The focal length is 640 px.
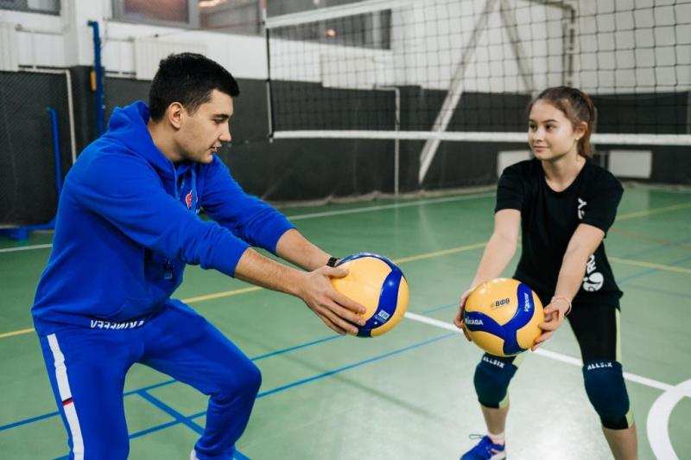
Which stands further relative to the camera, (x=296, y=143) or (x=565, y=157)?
(x=296, y=143)

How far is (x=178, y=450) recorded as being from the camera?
311 centimetres

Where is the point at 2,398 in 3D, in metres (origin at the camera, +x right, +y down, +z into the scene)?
(-1.99, 0.97, 3.69)

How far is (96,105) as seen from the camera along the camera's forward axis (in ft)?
30.4

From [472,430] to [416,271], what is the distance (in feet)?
11.5

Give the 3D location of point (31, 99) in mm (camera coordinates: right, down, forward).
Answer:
(-4356, -1815, 8828)

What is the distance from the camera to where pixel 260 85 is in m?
11.3

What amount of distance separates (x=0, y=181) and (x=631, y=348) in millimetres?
8146

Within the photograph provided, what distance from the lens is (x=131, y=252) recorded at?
2.26m

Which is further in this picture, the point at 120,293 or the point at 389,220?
the point at 389,220

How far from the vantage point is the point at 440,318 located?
5.22m

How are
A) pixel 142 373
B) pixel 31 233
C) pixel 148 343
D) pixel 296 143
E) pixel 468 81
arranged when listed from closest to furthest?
pixel 148 343 → pixel 142 373 → pixel 31 233 → pixel 296 143 → pixel 468 81

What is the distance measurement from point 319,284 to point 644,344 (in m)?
3.46

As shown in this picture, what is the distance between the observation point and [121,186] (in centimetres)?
204

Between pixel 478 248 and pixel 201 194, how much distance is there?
5.81 metres

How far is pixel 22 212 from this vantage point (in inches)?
354

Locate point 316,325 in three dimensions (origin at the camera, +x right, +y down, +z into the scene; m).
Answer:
(-0.23, 0.76, 5.04)

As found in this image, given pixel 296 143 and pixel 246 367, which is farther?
pixel 296 143

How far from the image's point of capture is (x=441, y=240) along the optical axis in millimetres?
8492

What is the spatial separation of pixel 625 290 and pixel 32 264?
6.23 m

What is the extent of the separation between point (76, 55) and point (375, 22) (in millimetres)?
6041

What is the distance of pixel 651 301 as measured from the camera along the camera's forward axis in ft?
18.5

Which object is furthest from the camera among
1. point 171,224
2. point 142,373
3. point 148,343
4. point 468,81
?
point 468,81
